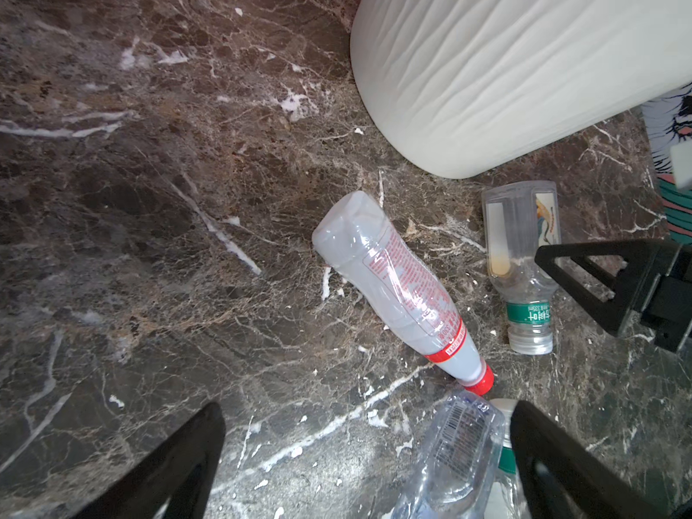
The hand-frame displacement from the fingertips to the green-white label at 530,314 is 16 centimetres right, 9 centimetres down and 17 centimetres forward.
